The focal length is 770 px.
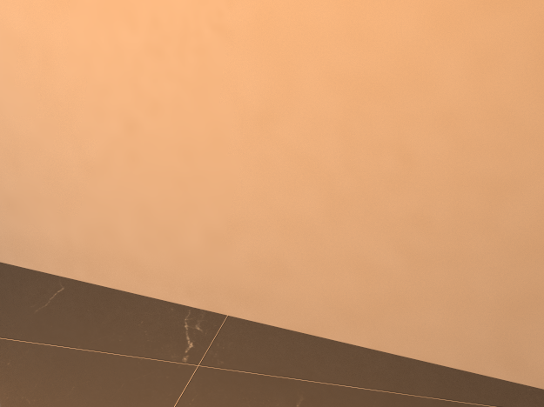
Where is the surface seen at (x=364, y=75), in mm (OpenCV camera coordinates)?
(273, -382, 2370)

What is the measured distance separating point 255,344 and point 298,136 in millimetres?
795

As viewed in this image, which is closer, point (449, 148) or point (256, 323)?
point (449, 148)

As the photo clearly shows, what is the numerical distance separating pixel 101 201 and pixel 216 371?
868 mm

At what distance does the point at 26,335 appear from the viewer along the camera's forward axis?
2.94m

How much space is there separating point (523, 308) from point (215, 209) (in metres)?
1.09

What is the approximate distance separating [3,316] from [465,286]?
1.82 metres

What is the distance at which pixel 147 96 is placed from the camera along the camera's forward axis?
9.04ft

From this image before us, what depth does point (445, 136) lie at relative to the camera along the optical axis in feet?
7.66

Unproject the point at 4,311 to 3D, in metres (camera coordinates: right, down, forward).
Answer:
(-1.11, 0.45, 3.11)

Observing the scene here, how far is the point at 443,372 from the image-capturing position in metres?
2.62

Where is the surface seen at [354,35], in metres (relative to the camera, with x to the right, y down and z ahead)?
(0.24, -0.49, 2.33)

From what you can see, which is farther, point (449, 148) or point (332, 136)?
point (332, 136)

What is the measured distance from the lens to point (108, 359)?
2769 millimetres

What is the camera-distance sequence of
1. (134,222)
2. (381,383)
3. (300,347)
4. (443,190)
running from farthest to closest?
(134,222) → (300,347) → (381,383) → (443,190)

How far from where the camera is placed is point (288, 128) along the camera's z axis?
8.38 ft

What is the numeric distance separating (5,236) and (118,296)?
2.18ft

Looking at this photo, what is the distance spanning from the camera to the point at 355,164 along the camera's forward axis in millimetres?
2501

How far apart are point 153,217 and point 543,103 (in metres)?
1.47

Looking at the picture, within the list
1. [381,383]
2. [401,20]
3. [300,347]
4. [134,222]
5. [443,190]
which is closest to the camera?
[401,20]

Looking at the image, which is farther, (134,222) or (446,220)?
(134,222)

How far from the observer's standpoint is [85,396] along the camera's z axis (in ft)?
8.44

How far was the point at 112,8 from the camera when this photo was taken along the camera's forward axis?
105 inches
